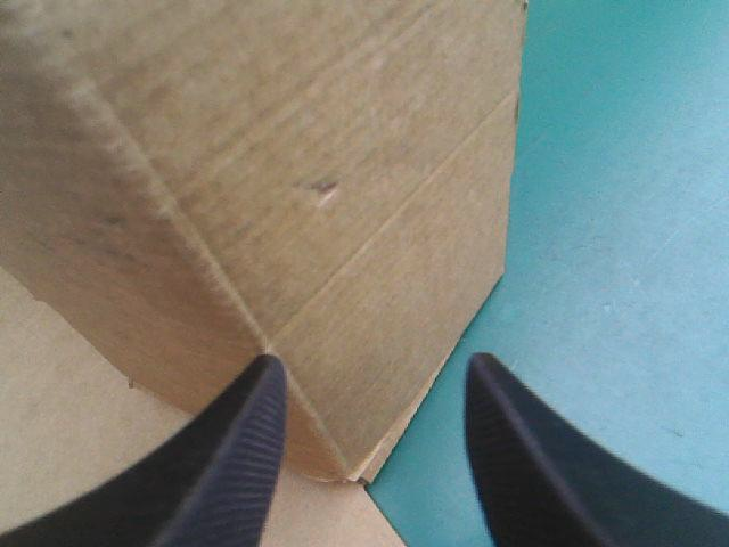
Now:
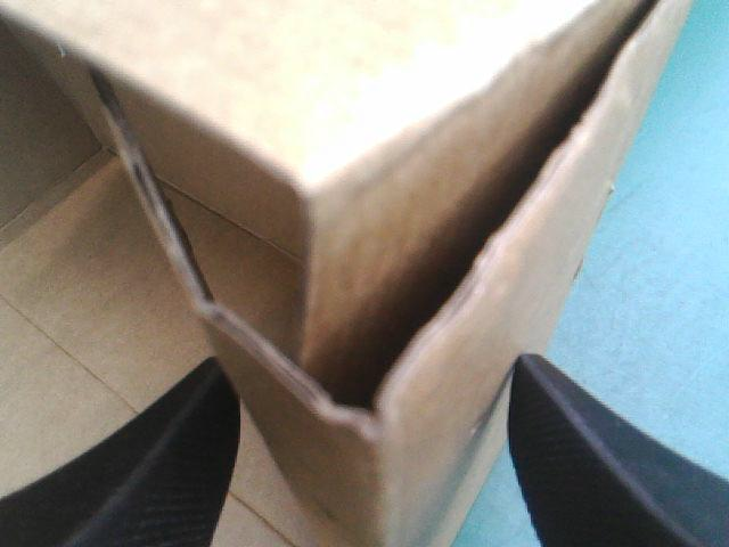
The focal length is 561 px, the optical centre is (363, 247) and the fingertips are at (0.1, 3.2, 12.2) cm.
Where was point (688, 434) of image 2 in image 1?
[659, 297]
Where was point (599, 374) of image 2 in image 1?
[570, 248]
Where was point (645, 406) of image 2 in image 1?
[617, 276]
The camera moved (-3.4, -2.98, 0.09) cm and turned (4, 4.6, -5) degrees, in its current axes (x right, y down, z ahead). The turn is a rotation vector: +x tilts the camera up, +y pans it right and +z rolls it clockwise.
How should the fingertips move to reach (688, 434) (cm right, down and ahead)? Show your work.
In image 1: (659, 297)
Lens distortion: small
Corrected for the turn = (659, 297) rotated by (-4, -4.6, 5) degrees = (599, 357)
Parallax in x = 599 - 688 = -89 px
Pixels from centre = 599 - 363 = 236 px
Depth = (focal length * move right - pixels from centre * move ahead) / parallax = (561 * (-3.4) - 236 * 0.09) / (-89) = (-1907.4 - 21.24) / (-89) = -1928.64 / (-89) = 21.7 cm
Right of the camera ≈ 12.4 cm
Down from the camera ≈ 7.2 cm
From the fingertips = (right, down, depth) - fingertips = (12.4, 7.2, 21.7) - (0.1, 3.2, 12.2) = (12.3, 4.0, 9.5) cm
If I closed now, would that point be between the fingertips? no
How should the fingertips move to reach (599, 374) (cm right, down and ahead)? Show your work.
In image 1: (570, 248)
Lens distortion: small
Corrected for the turn = (570, 248) rotated by (-4, -4.6, 5) degrees = (518, 302)
Parallax in x = 518 - 599 = -81 px
Pixels from centre = 518 - 363 = 155 px
Depth = (focal length * move right - pixels from centre * move ahead) / parallax = (561 * (-3.4) - 155 * 0.09) / (-81) = (-1907.4 - 13.95) / (-81) = -1921.35 / (-81) = 23.7 cm
Right of the camera = (x - centre x) * depth / focal length = (599 - 363) * 23.7 / 561 = 10.0 cm
Down from the camera = (y - centre y) * depth / focal length = (374 - 247) * 23.7 / 561 = 5.4 cm
From the fingertips = (right, down, depth) - fingertips = (10.0, 5.4, 23.7) - (0.1, 3.2, 12.2) = (9.9, 2.2, 11.5) cm
If I closed now, would that point be between the fingertips? no
